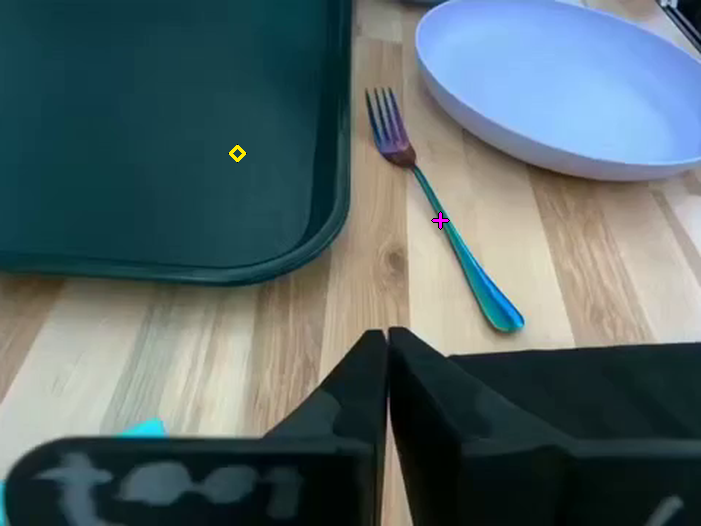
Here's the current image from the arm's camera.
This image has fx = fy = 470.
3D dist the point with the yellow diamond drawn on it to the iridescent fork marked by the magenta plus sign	13.7 cm
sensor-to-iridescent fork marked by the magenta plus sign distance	29.0 cm
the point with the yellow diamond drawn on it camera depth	30.6 cm
